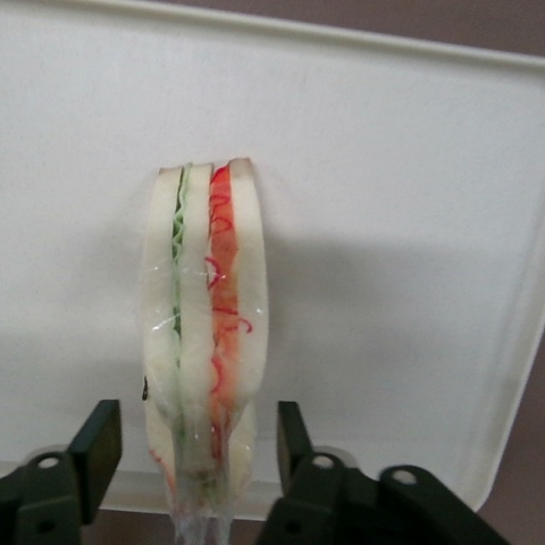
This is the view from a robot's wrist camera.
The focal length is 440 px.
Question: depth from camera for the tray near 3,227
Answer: Roughly 22.2 cm.

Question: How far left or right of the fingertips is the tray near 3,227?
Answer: 10.4 cm to the left.

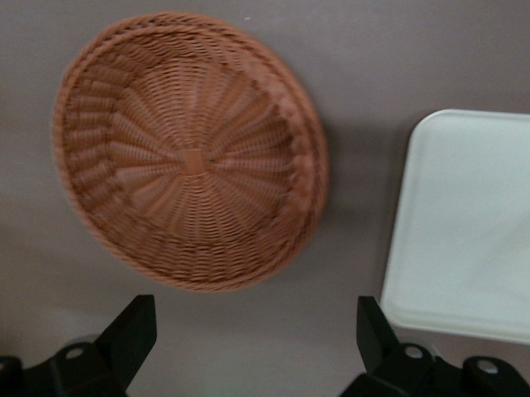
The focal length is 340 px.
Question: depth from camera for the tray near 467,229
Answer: Roughly 38.2 cm.

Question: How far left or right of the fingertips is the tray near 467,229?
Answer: 21.9 cm to the right.

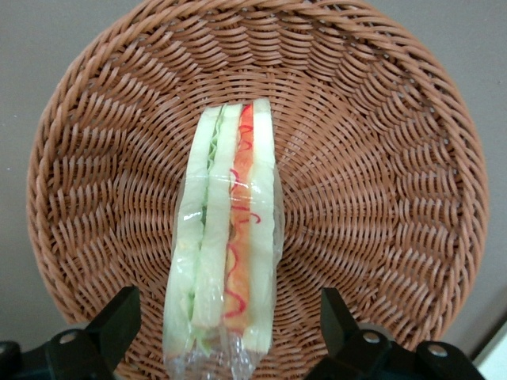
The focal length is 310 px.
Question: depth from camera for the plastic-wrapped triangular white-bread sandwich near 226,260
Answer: Roughly 13.9 cm.

